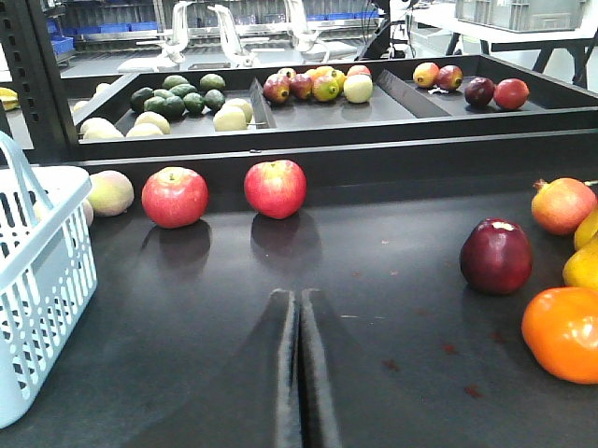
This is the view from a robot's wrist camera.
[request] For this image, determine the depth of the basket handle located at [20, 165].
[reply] I'd estimate 407 millimeters.
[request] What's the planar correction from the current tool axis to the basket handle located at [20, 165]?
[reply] You'd move 236 millimeters to the left and 39 millimeters down.
